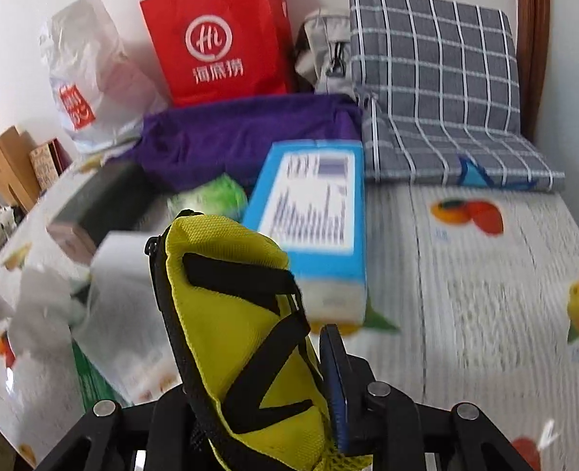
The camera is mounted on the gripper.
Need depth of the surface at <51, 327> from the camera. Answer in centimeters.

It's roughly 20.2 cm from the lens.

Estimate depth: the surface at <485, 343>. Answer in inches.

Its depth is about 6.9 in.

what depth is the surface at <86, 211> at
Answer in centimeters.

The surface at <86, 211> sits about 25.9 cm away.

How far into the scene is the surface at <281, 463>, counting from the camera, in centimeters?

5.8 cm from the camera.

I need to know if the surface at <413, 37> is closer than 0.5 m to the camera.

Yep.

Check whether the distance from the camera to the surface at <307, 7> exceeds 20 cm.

Yep.

